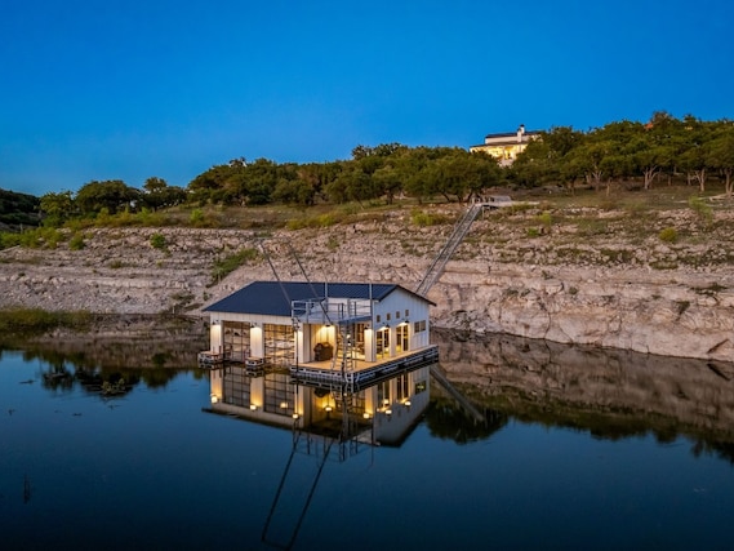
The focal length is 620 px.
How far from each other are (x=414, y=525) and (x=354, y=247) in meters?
41.4

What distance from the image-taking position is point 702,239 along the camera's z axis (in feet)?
134

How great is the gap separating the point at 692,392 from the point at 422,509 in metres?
16.8

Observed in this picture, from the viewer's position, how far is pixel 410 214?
192ft

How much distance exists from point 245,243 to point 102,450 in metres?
44.3

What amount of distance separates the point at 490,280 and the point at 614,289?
8.83 meters

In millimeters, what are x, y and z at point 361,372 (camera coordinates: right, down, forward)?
(-224, 4331, 27924)

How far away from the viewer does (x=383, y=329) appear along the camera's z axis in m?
31.6

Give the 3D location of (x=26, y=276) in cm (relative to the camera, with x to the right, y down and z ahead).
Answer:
(-3211, 12, 5974)

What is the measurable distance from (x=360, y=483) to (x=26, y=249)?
62809 millimetres

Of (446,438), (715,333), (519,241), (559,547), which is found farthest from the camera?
(519,241)

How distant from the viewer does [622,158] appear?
67.7 m

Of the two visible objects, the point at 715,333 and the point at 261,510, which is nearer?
the point at 261,510

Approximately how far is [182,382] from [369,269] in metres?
23.5

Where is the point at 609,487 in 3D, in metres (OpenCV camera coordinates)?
(6.63, 5.79, 16.87)

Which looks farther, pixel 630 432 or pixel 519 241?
pixel 519 241

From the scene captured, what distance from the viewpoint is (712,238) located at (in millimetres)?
40591

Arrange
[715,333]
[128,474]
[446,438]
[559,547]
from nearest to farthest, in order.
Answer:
1. [559,547]
2. [128,474]
3. [446,438]
4. [715,333]

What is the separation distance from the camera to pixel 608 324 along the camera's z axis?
121 ft

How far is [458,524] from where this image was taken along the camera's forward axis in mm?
14625

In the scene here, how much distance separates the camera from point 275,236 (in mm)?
63662

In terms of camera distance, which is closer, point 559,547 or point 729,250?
point 559,547

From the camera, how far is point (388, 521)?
14827 mm
